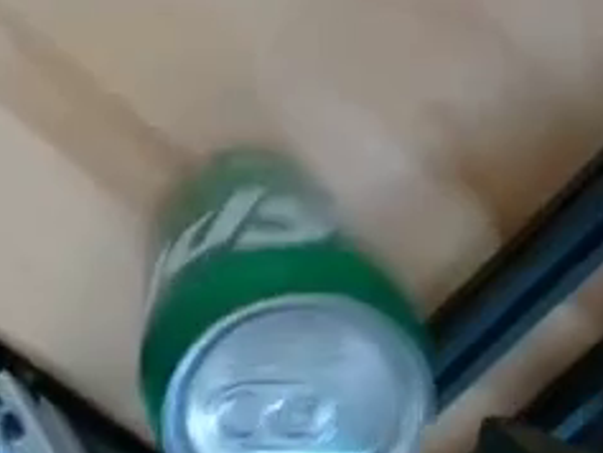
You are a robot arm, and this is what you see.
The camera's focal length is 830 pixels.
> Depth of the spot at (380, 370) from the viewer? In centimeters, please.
17.3 cm from the camera.
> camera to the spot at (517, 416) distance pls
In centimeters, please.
Somewhere near 31.6 cm.
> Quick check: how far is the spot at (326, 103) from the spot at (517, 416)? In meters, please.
It's about 0.136 m.
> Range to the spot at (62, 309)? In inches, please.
Depth: 11.5 in.
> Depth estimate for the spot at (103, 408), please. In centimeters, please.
The spot at (103, 408) sits about 30.6 cm away.
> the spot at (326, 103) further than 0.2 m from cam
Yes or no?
yes
